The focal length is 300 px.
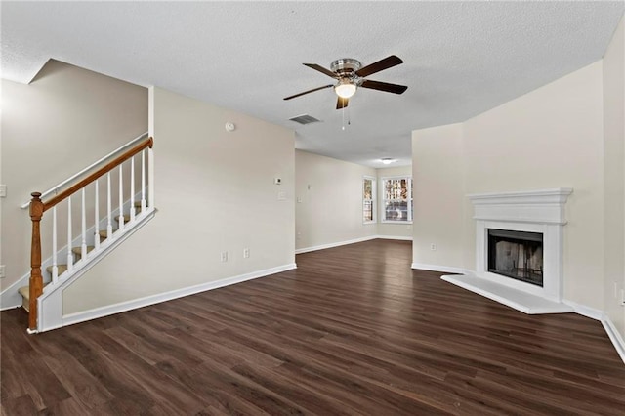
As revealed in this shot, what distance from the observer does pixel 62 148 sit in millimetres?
3582

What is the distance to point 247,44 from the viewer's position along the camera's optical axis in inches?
99.7

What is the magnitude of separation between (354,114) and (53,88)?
3843 mm

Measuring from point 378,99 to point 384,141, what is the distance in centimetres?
243

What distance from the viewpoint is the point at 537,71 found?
3.04 meters

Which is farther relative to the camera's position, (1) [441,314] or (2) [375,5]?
(1) [441,314]

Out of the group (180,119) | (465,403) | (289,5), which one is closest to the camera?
(465,403)

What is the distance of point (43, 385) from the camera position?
1.88m

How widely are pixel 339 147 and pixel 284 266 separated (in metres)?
3.14

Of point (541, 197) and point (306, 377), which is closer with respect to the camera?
point (306, 377)

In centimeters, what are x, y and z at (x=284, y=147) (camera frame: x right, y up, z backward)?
(-49, 107, -524)

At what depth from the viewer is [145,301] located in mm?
3375

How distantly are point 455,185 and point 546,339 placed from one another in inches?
114

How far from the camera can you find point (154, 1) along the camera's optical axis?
6.53ft

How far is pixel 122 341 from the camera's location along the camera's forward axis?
2471mm

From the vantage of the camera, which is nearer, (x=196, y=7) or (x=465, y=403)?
(x=465, y=403)

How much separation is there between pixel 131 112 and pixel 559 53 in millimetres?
5115

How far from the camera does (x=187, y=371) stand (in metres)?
2.01

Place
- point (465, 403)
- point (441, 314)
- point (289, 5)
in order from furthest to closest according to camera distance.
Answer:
point (441, 314) > point (289, 5) > point (465, 403)

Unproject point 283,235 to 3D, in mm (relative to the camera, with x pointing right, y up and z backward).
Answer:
(-509, -492, -5219)

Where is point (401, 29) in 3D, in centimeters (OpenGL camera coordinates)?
(70, 140, -232)

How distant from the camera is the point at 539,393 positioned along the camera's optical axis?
5.73 feet

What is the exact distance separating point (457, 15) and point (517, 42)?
77 centimetres
